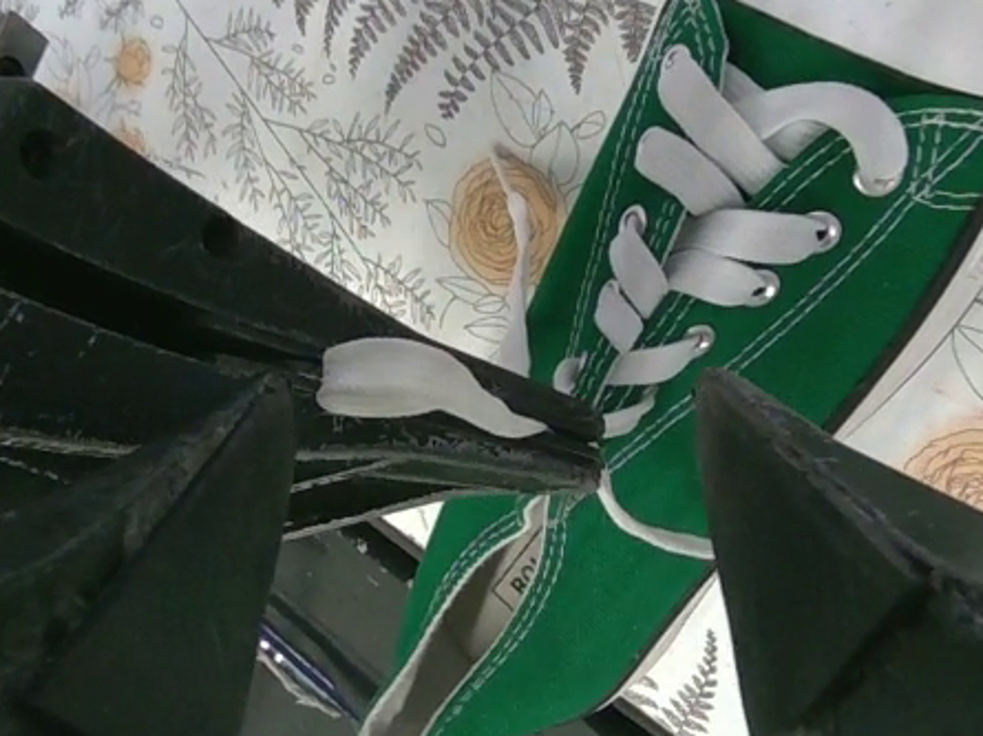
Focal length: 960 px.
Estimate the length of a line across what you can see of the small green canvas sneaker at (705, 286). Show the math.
True size ≈ 8.3 cm
Edges: (568, 222), (903, 378)
Apparent size = √((903 - 568)² + (378 - 222)²) = 370 px
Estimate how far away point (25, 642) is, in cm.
6.4
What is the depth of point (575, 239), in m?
0.227
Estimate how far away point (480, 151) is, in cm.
28.7
